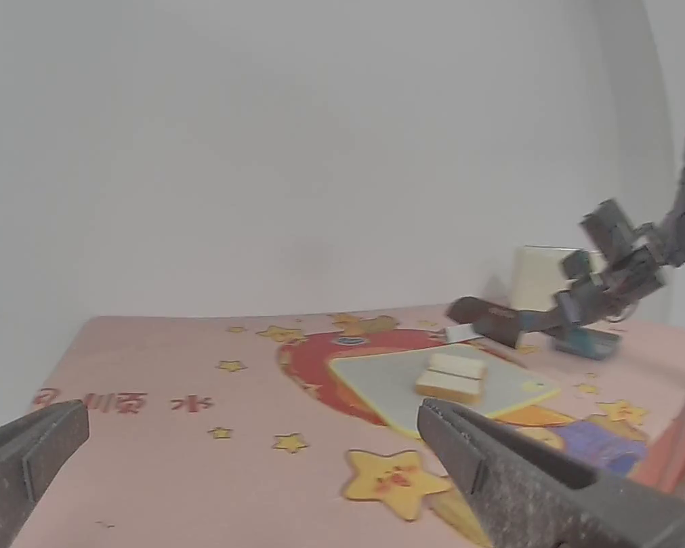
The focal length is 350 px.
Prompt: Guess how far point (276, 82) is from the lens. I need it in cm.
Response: 65.8

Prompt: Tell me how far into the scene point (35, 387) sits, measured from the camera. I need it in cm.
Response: 49.5

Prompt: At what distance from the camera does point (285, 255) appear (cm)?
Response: 71.9

